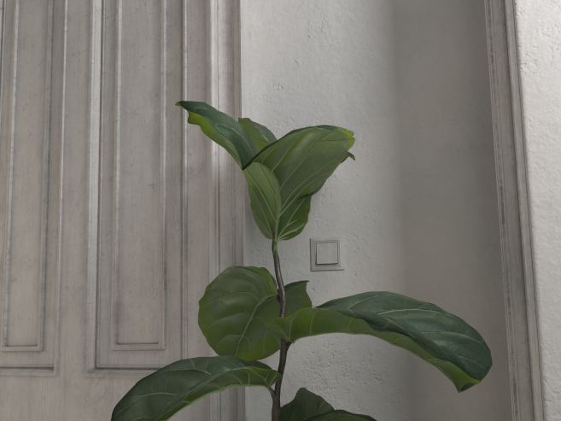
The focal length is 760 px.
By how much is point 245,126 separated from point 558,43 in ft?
2.26

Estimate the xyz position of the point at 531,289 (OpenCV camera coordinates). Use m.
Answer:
(0.45, 0.14, 1.36)

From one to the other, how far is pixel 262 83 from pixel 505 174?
2.28 ft

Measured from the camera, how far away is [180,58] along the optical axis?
80.5 inches

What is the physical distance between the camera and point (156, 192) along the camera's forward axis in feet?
6.69

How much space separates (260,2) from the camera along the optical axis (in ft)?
6.37

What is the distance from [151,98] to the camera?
2098mm

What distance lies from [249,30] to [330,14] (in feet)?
0.68

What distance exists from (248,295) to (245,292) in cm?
1

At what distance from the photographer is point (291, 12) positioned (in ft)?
6.30

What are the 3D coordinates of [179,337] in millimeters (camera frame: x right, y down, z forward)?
(-256, 324, 1927)

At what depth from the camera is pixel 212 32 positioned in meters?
1.94

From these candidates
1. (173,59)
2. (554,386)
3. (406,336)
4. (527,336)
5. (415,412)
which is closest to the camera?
(406,336)

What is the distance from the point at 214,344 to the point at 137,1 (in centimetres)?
105

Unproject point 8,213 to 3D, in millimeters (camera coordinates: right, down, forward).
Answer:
(-857, 8, 2397)

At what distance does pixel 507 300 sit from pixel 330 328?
0.36 meters

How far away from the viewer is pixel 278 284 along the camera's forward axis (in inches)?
56.4

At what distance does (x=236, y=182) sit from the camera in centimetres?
185

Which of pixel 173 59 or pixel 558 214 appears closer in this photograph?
pixel 558 214

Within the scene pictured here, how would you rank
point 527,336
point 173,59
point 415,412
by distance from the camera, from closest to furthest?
point 527,336 → point 415,412 → point 173,59

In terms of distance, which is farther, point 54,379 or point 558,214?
point 54,379

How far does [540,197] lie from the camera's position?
1.37 meters

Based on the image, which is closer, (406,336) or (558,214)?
(406,336)
